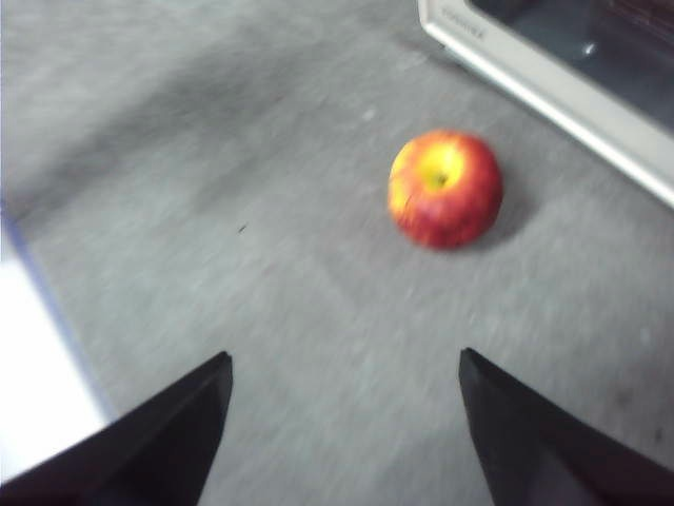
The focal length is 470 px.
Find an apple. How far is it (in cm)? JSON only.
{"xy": [445, 185], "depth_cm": 28.3}
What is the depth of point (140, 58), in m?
0.468
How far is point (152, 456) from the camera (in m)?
0.082
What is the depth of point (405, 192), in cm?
28.8
